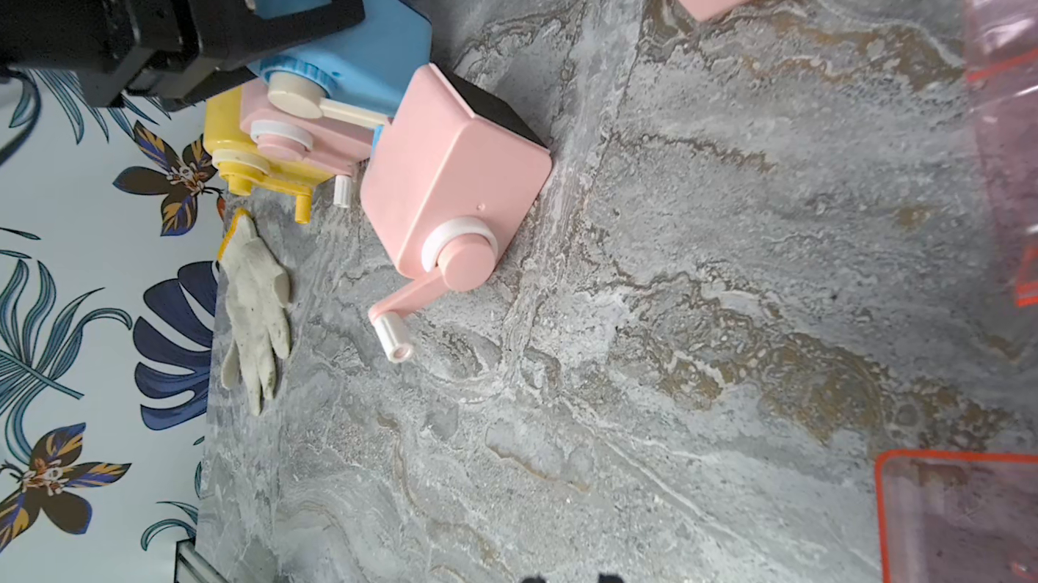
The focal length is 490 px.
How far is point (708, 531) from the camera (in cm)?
17.0
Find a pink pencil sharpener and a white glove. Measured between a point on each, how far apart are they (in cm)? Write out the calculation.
Pink pencil sharpener: pixel (454, 185), depth ≈ 21.5 cm
White glove: pixel (256, 306), depth ≈ 48.1 cm
Difference across the image ≈ 26.1 cm
Depth difference = 48.1 − 21.5 = 26.6 cm
Distance = √(difference across the image² + depth difference²) = √(26.1² + 26.6²) = 37.3 cm
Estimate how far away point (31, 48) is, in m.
0.193
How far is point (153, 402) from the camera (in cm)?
59.7
